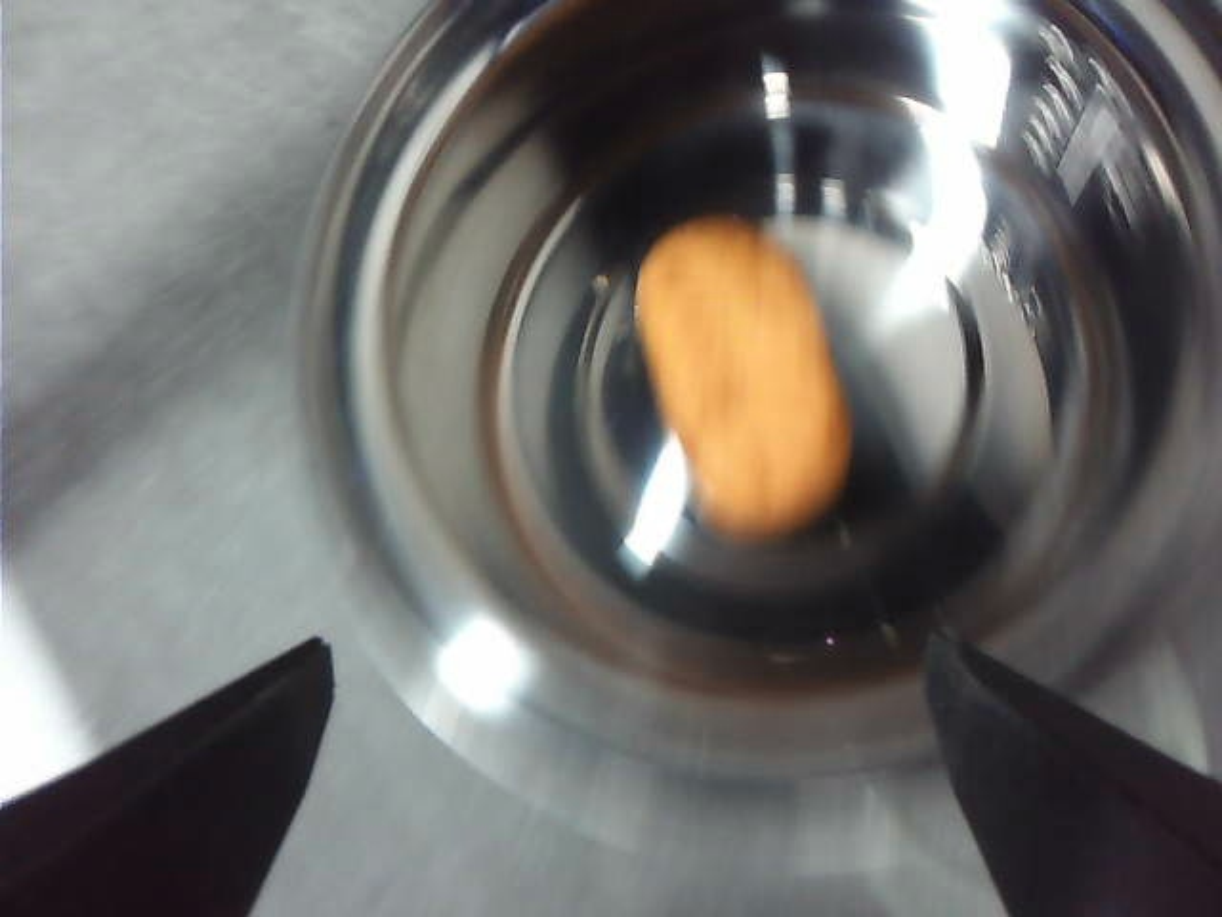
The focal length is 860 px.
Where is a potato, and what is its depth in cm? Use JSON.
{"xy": [743, 371], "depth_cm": 23.8}
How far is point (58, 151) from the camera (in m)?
0.447
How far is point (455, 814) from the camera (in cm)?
33.1
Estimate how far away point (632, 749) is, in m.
0.193
